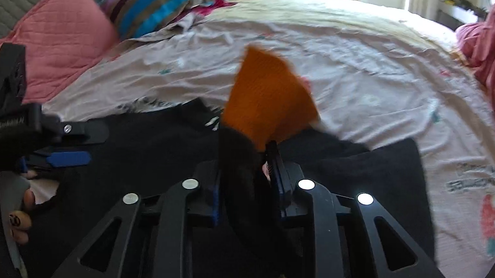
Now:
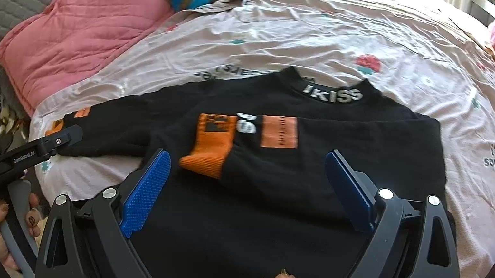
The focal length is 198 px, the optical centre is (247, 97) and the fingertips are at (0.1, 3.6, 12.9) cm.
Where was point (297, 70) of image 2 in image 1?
[203, 102]
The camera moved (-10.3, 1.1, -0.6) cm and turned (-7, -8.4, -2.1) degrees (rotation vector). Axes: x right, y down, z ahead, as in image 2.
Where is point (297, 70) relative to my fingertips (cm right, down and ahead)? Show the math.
Match in image 1: (203, 102)
Lens distortion: small
With the camera's turn undone = (203, 102) rotated by (7, 8.4, 2.1) degrees = (233, 77)
Disparity in x = 233 - 297 = -64 px
Pixels from centre = 233 - 247 = -14 px
Depth = (focal length * move right - pixels from centre * move ahead) / disparity = (198 * (-10.3) - (-14) * (-0.6)) / (-64) = (-2039.4 - 8.4) / (-64) = -2047.8 / (-64) = 32.0 cm
Right of the camera: about 8.2 cm
Down from the camera: about -4.5 cm
Offset = (right, down, depth) - fingertips = (8.2, -4.5, 32.0) - (0.1, 3.6, 12.9) = (8.1, -8.1, 19.1) cm
Would the fingertips close on that exact spot? no
